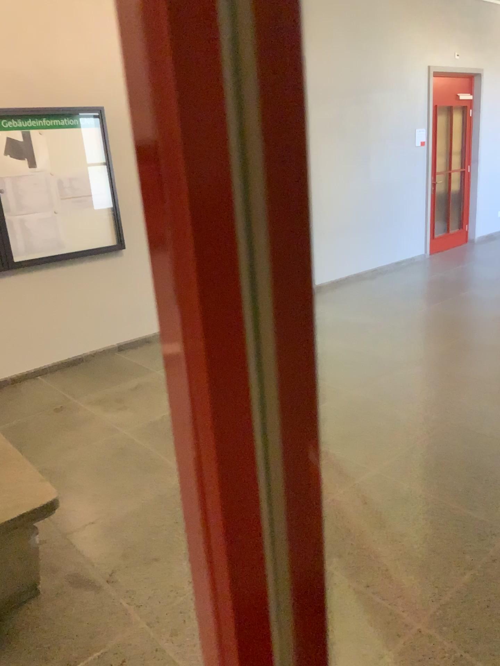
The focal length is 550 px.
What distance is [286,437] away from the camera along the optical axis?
27cm

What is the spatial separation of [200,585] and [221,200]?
11.6 inches

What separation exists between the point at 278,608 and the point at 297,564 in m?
0.03

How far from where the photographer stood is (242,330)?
250 millimetres

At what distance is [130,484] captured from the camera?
283cm

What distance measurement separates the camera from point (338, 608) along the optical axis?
73.0 inches

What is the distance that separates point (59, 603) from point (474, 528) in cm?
164

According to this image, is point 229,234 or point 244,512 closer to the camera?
point 229,234

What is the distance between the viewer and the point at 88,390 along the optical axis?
405 centimetres

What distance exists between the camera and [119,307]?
4.82 meters

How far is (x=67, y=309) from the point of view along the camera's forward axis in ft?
14.8

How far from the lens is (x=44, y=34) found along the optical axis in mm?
4066

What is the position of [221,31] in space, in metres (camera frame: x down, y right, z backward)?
(-0.12, -0.01, -0.22)

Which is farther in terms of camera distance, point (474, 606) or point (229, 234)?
point (474, 606)

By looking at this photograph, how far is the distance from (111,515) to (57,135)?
118 inches

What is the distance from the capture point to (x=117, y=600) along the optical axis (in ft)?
6.77

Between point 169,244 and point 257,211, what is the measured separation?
104 millimetres

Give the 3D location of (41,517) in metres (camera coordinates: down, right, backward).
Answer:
(0.69, -0.75, -2.00)

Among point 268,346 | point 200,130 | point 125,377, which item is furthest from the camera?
point 125,377

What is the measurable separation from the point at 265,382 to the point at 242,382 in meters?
0.02

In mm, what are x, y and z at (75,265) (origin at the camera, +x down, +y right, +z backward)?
(-489, -1403, -4484)

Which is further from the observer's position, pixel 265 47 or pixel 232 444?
pixel 232 444

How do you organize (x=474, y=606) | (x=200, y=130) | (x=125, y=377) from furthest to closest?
(x=125, y=377)
(x=474, y=606)
(x=200, y=130)
